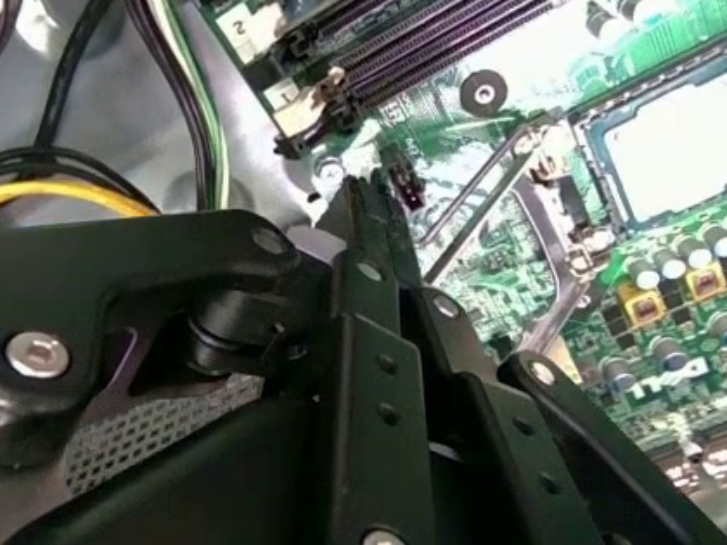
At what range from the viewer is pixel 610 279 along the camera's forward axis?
8.24 inches

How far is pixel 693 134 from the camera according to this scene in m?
0.18

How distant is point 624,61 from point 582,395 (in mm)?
93

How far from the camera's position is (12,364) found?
66 mm

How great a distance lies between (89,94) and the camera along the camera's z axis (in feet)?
0.58

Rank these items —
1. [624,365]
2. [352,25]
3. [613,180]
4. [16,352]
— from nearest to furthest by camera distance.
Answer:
[16,352] → [352,25] → [613,180] → [624,365]

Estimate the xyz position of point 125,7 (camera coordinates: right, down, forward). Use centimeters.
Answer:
(-5.9, -6.6, 16.5)

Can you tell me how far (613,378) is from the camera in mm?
227

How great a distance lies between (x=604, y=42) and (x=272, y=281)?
0.11 m

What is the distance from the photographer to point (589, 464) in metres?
0.11

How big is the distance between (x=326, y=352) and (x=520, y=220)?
116 millimetres

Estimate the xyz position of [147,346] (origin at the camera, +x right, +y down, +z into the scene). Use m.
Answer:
(-0.032, 0.011, 0.100)

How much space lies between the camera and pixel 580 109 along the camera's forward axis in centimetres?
17.8

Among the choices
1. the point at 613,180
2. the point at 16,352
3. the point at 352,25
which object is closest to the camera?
the point at 16,352

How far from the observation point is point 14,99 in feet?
0.58

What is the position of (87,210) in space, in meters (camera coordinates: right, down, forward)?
(-0.082, -0.018, 0.197)

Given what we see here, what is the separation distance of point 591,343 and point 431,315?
0.389 ft

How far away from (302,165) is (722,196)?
0.380 feet

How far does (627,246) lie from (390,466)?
0.15 metres

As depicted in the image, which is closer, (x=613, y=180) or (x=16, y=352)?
(x=16, y=352)

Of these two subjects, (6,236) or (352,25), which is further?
(352,25)

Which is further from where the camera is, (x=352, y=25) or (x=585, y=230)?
(x=585, y=230)

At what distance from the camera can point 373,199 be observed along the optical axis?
0.16m
